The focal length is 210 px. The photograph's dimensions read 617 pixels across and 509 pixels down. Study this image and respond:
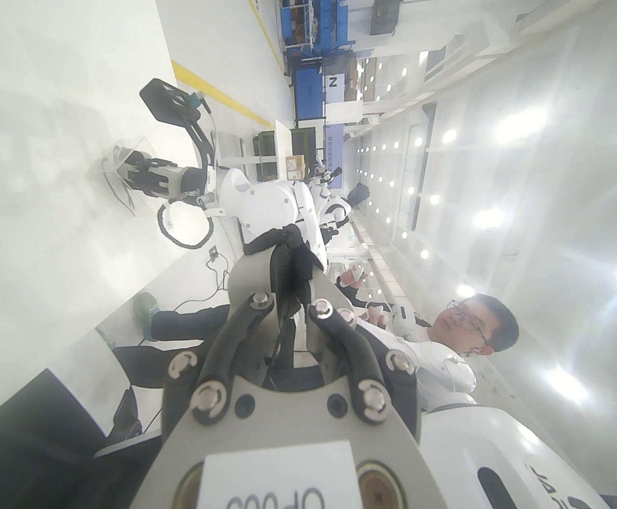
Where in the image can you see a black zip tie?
(276, 350)

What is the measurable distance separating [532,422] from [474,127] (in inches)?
203.19

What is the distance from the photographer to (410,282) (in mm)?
5640

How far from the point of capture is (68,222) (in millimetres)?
275

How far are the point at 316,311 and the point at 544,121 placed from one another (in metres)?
5.297

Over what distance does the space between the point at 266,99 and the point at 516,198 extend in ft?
14.496

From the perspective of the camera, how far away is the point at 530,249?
3407 mm

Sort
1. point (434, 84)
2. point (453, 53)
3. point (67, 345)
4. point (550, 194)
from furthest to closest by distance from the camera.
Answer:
point (434, 84), point (453, 53), point (550, 194), point (67, 345)

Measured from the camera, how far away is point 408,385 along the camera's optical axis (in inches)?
2.66

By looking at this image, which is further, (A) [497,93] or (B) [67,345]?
(A) [497,93]

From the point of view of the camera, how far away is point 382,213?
669.6 centimetres

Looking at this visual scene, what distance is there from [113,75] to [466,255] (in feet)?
17.587

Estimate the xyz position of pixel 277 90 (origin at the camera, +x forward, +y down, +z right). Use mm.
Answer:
(4212, -3186, -371)

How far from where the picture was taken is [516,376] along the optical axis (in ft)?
11.768

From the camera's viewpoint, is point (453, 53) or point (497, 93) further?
point (453, 53)

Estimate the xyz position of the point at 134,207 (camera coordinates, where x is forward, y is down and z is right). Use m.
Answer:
(0.372, -0.078, -0.281)

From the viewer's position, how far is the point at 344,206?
7.138 feet

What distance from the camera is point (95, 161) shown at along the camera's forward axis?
30.8 centimetres
